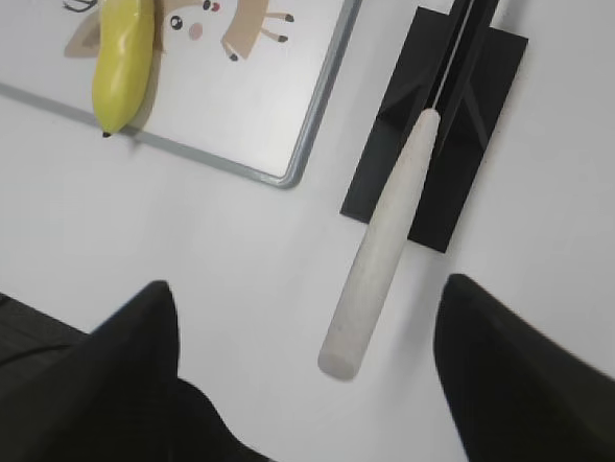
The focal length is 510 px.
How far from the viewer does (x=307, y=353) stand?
1.224 ft

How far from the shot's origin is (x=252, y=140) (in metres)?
0.372

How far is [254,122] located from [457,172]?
0.486ft

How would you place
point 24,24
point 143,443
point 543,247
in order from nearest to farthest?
point 143,443, point 543,247, point 24,24

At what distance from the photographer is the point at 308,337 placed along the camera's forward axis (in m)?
0.373

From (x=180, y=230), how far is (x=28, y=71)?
17.7 cm

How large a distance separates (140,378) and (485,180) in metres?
0.297

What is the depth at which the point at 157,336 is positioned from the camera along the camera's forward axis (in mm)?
107

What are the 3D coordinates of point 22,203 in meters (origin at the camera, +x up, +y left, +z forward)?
(0.022, 0.228, 0.416)

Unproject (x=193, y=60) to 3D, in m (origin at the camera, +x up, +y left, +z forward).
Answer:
(0.127, 0.084, 0.378)

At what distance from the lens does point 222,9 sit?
0.373 meters

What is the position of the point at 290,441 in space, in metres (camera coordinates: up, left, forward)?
(-0.151, 0.012, 0.377)

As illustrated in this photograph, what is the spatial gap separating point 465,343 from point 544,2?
1.039 ft

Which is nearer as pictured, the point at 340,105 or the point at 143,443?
the point at 143,443

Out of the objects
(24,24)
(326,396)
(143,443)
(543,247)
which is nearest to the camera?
(143,443)

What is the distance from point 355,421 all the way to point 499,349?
0.302m

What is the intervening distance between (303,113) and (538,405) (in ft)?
1.018

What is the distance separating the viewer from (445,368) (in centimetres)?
11.6

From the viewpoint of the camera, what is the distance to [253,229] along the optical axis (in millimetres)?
378

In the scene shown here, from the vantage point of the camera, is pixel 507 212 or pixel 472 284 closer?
pixel 472 284

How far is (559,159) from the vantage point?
0.337m

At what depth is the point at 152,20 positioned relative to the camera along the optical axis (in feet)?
1.211

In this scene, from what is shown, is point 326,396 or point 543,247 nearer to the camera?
point 543,247
